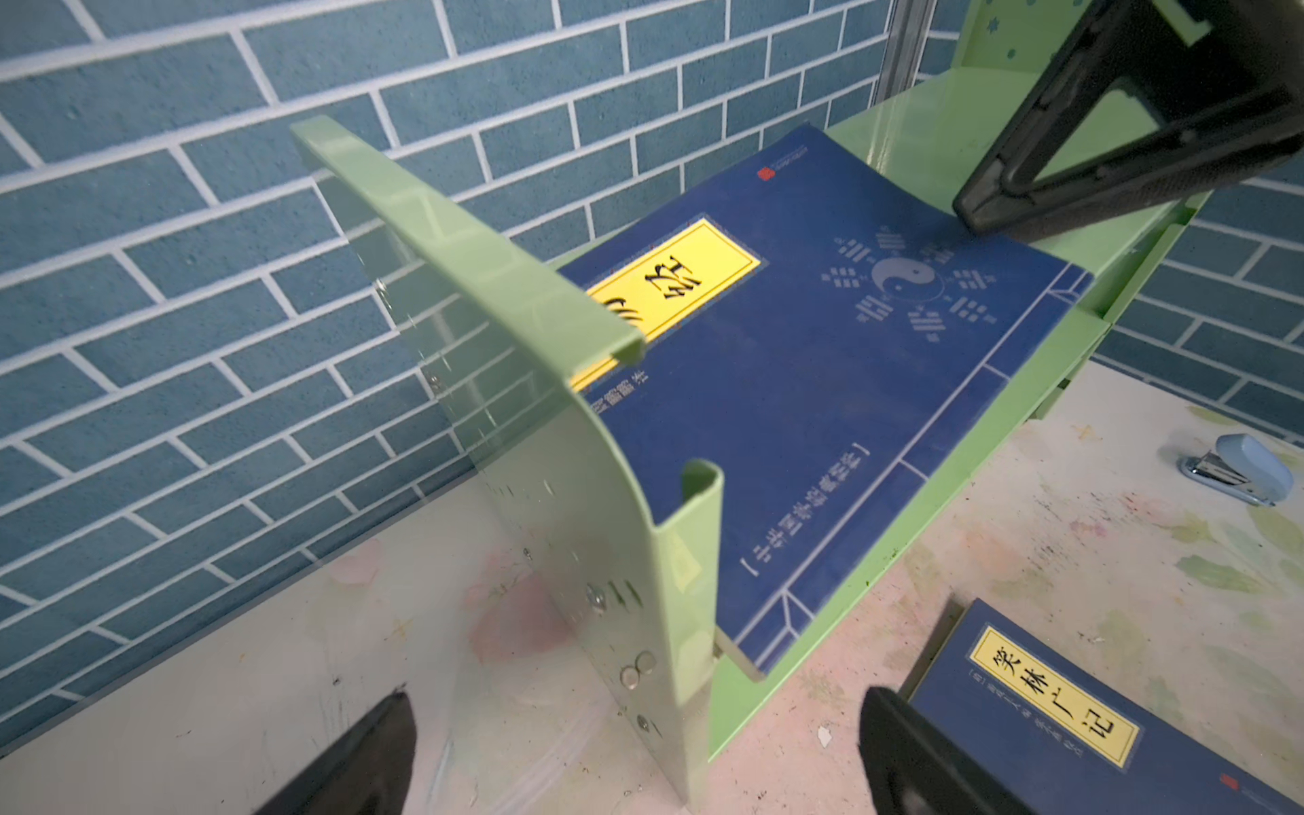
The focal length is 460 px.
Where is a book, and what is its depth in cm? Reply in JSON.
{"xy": [839, 327], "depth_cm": 14.5}
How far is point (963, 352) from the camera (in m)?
0.136
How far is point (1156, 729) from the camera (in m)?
0.304
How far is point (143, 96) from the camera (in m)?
0.267
